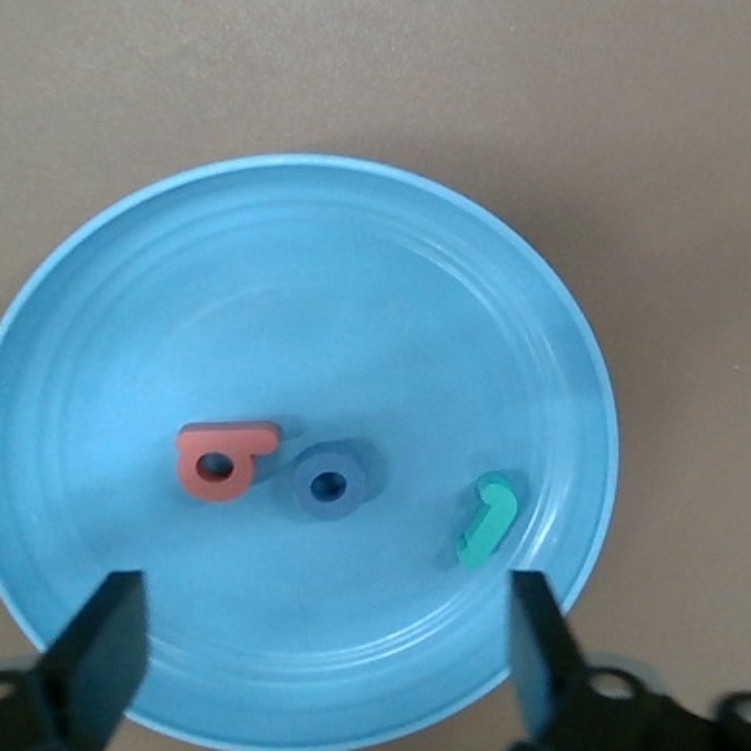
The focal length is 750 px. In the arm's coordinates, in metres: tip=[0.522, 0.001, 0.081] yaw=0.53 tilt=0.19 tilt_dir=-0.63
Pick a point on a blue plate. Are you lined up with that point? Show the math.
Blue plate: pixel (337, 298)
Where the gripper would land: (323, 456)
Offset right in the image ~ 0.006 m
Offset up in the image ~ 0.048 m
Image right, in the arm's axes = (cos(yaw), sin(yaw)) = (cos(0.53), sin(0.53)) = (0.863, 0.506)
Image up, in the arm's axes = (-sin(yaw), cos(yaw)) = (-0.506, 0.863)
Move = offset right * image right + offset up * image up = 0.006 * (0.863, 0.506) + 0.048 * (-0.506, 0.863) = (-0.019, 0.044) m
Target = tip + move = (0.522, 0.001) + (-0.019, 0.044) = (0.503, 0.045) m
Length of the move = sqrt((-0.019)**2 + 0.044**2) = 0.048 m
Lined up (within 0.02 m)? 0.048 >= 0.02, so no
